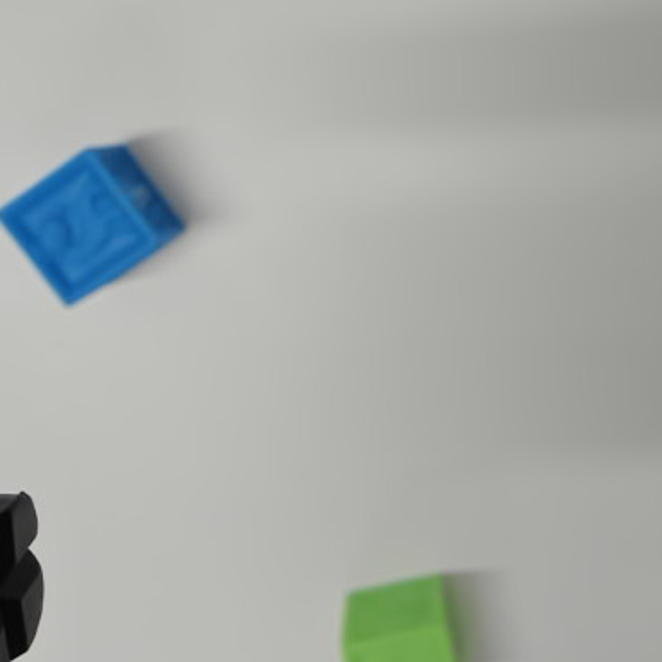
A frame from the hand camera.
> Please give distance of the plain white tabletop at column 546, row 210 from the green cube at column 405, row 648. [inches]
Approx. 9 inches
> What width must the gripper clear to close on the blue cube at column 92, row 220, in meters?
Approx. 0.07 meters
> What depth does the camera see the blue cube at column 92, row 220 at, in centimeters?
Approx. 42 centimeters
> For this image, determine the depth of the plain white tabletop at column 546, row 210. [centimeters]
Approx. 47 centimeters
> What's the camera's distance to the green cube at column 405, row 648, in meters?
Approx. 0.45 meters
